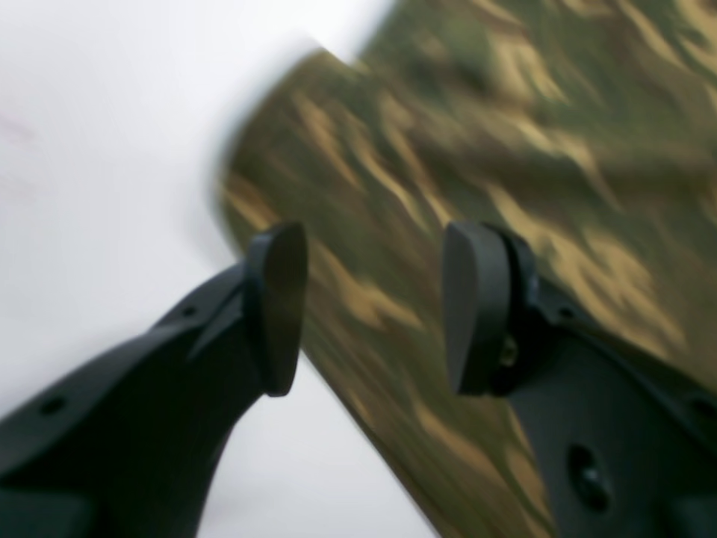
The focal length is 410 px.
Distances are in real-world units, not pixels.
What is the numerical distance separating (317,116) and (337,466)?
0.654 feet

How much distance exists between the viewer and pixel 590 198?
0.204 meters

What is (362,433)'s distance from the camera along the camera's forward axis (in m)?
0.235

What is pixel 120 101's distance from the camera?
9.60 inches

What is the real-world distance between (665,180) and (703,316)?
72 mm

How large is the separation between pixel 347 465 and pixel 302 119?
0.199m

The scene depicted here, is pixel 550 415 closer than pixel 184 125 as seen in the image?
Yes

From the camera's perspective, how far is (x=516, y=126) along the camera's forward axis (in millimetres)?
211

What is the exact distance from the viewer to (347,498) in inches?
9.20

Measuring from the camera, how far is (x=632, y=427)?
5.8 centimetres

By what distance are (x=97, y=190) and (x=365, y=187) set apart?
15.9cm

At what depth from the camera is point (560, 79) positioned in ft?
0.680

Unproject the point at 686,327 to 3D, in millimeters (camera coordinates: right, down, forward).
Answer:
(169, 30, 196)

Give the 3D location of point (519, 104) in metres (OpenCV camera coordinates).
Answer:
(0.086, -0.088, 0.212)

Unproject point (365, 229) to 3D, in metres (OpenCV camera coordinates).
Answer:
(0.005, -0.022, 0.229)

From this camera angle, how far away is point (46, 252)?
0.257 metres

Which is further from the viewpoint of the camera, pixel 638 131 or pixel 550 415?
pixel 638 131

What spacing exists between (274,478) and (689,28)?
32.4 centimetres

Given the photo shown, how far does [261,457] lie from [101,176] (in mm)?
189

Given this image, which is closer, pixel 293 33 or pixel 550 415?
pixel 550 415

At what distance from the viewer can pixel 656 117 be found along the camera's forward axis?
195mm
